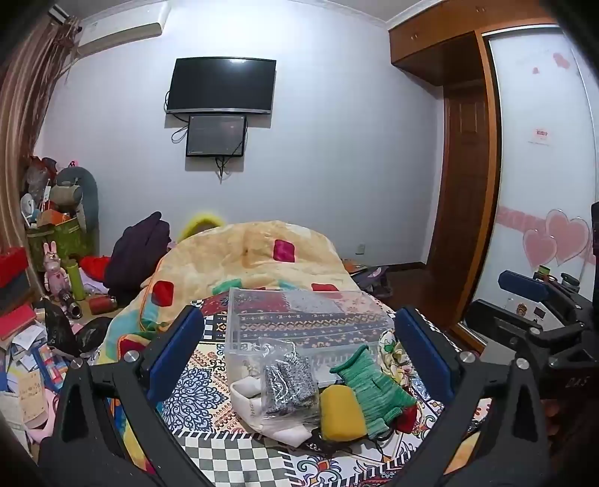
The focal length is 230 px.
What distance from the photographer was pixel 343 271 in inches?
36.04

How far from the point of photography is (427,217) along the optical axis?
2.150 metres

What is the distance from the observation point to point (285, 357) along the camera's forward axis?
0.227 metres

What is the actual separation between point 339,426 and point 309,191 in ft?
5.365

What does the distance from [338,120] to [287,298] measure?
5.139 ft

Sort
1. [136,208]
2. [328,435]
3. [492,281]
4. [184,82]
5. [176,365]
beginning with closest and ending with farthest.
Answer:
1. [176,365]
2. [328,435]
3. [492,281]
4. [184,82]
5. [136,208]

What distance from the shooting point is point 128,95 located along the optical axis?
1.057 metres

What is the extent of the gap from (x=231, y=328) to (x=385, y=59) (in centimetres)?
234.4

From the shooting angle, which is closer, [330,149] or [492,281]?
[492,281]

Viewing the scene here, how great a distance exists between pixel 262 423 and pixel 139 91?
6.257ft

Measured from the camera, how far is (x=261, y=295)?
0.409 m

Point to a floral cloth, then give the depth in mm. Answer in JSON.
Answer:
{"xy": [391, 355], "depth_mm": 252}

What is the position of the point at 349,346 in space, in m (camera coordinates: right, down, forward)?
(0.065, 0.136, 0.274)

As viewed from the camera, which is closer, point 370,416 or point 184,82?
point 370,416

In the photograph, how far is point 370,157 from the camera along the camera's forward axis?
176.1cm

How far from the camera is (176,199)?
4.687 ft

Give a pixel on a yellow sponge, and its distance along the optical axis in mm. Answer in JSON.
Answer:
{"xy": [343, 412], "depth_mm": 180}

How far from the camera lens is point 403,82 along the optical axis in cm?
162.8

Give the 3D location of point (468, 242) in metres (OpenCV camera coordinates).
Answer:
(1.526, 0.004, 1.685)

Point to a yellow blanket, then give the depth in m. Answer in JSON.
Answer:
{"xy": [254, 251], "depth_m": 0.822}

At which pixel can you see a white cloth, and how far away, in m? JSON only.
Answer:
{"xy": [246, 401], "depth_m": 0.193}

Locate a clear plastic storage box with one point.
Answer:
[307, 318]

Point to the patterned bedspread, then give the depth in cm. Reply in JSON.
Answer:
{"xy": [195, 404], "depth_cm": 21.1}
